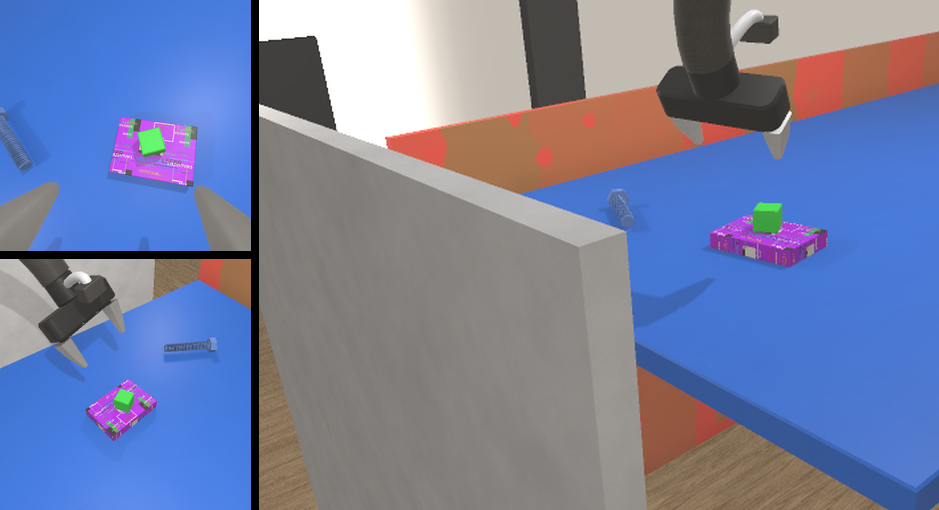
What depth does the camera see the block at [151, 142] at? Reply in plain English.
It's about 205 mm away.
I want to know how far the bolt at [7, 136] is from the camera. Reply in plain English.
Around 285 mm.
At what distance from the camera does the box at [158, 164] appear? Reply in plain English.
It's roughly 225 mm from the lens.
which one is more distant the spot at [65, 143] or the spot at [139, 224]
Reply in plain English.
My answer is the spot at [65, 143].
